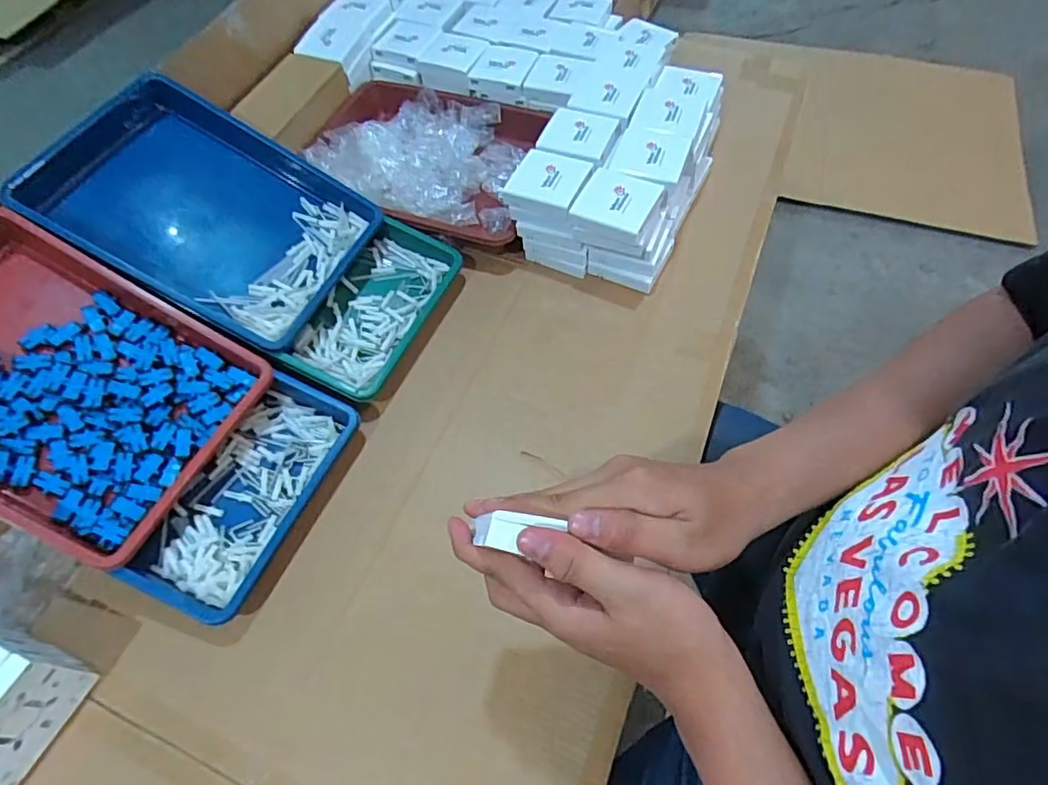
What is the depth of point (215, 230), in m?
0.627
